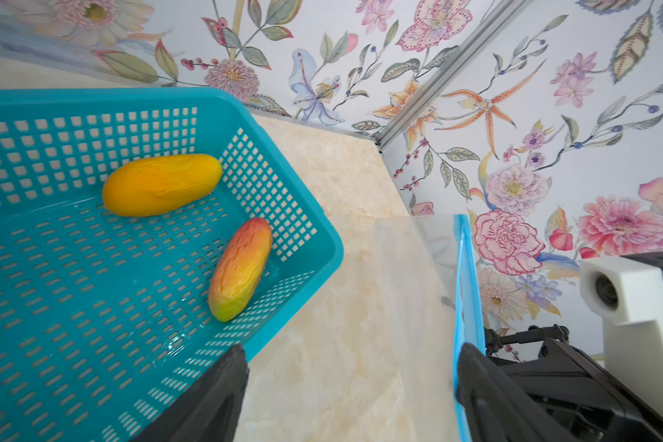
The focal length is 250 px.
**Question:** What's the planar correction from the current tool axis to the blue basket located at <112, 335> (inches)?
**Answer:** Left 8.7in, down 4.2in.

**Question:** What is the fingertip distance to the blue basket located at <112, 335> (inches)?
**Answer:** 10.4in.

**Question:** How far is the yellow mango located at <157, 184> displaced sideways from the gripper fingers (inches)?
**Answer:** Left 8.2in.

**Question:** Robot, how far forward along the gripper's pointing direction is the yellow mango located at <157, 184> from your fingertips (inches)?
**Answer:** 7.4in.

